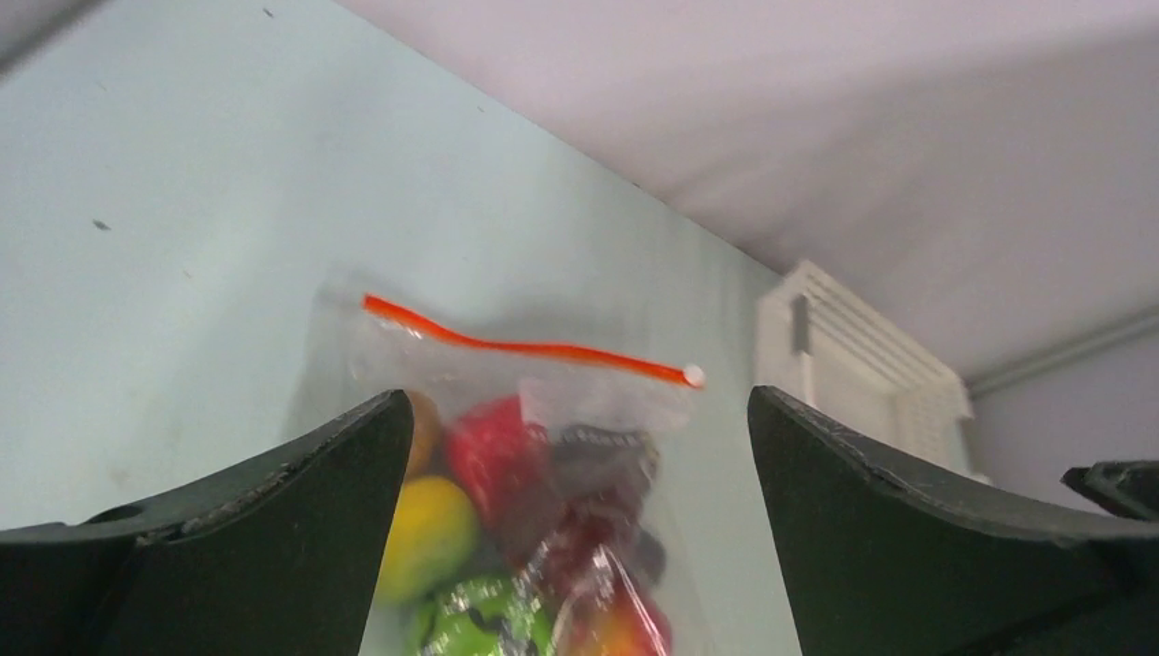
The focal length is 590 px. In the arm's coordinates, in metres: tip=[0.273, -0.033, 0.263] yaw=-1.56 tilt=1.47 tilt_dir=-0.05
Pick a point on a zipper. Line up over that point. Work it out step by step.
Zipper: at (686, 376)
Where the gripper would land: (337, 577)
Error right in the picture ≈ 0.215 m
Error up in the picture ≈ 0.160 m
Picture right, in the arm's axes = (cos(yaw), sin(yaw)) = (cos(-1.56), sin(-1.56)) = (0.011, -1.000)
Picture up, in the arm's axes = (-sin(yaw), cos(yaw)) = (1.000, 0.011)
Move = error right * picture right + error up * picture up = 0.215 * (0.011, -1.000) + 0.160 * (1.000, 0.011) = (0.162, -0.213) m
Goal = tip + move = (0.273, -0.033) + (0.162, -0.213) = (0.435, -0.246) m
Distance to move = sqrt(0.162^2 + (-0.213)^2) = 0.268 m
Already lined up (within 0.02 m)? 0.268 >= 0.02, so no
